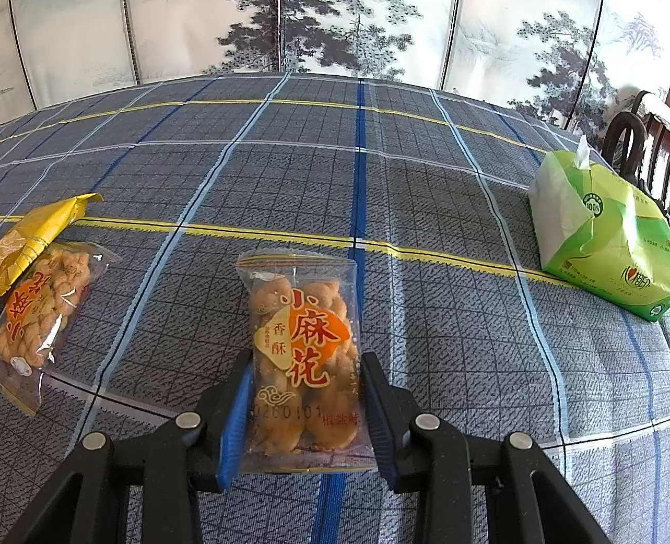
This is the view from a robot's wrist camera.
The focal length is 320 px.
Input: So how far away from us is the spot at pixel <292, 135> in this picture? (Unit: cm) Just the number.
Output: 25.7
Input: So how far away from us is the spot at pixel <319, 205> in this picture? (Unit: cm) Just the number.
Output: 19.5
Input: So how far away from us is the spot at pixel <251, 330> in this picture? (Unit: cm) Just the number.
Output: 11.6
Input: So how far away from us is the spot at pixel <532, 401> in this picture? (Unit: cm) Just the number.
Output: 11.9
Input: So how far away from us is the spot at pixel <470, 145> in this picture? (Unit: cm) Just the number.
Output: 28.5
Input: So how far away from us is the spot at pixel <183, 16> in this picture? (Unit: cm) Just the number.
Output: 61.8
